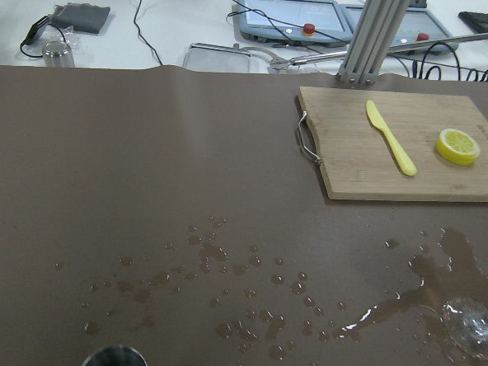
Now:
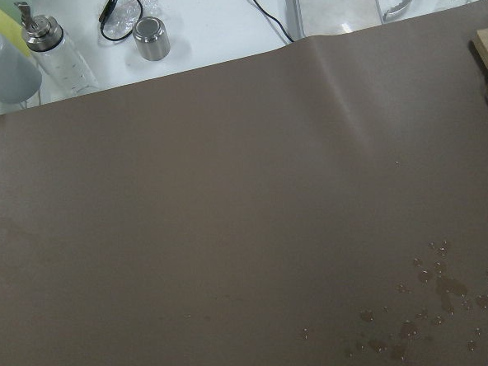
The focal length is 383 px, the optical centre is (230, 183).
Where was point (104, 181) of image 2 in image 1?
out of view
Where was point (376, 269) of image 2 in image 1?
[153, 227]
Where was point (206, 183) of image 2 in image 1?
[34, 139]
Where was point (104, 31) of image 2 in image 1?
[23, 48]
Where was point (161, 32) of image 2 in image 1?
[65, 52]
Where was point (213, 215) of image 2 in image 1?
[27, 162]
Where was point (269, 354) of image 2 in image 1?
[16, 275]
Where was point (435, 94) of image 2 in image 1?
[257, 121]
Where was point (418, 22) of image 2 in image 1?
[261, 77]
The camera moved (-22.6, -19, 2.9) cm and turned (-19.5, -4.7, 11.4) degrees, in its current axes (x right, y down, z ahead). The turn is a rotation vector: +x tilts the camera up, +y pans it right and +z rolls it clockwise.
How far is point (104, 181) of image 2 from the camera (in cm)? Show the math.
In image 1: out of view, so can't triangulate
Depth ≈ 49.6 cm
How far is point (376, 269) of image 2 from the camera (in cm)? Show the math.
In image 1: (153, 227)
Lens distortion: small
Without the rotation = (153, 227) rotated by (19.5, 4.7, -11.4) degrees = (182, 107)
Shift in x = 182 - 376 = -194 px
Pixels from centre = 182 - 230 = -48 px
Depth = (focal length * move right - pixels from centre * move ahead) / shift = (383 * (-22.6) - (-48) * 2.9) / (-194) = (-8655.8 - (-139.2)) / (-194) = -8516.6 / (-194) = 43.9 cm
